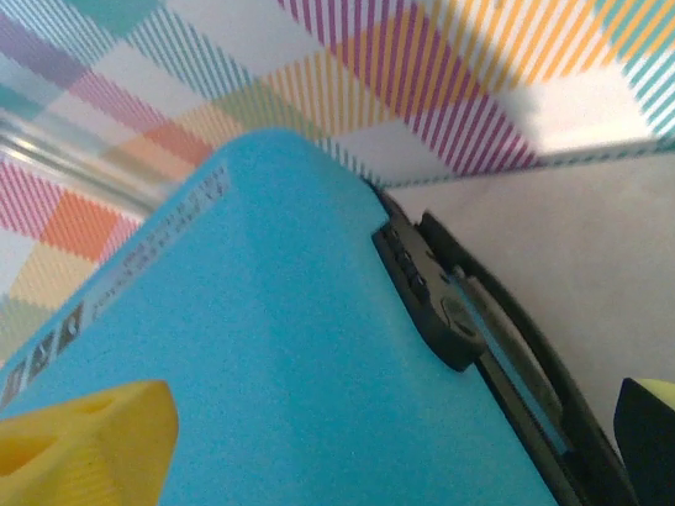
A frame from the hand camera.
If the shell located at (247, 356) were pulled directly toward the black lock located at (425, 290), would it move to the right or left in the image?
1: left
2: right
2
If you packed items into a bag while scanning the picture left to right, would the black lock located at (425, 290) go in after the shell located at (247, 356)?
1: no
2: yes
2
